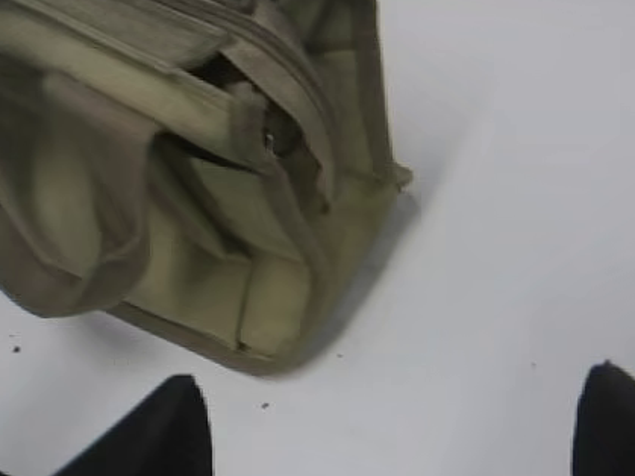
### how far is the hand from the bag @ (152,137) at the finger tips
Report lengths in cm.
18.5 cm.

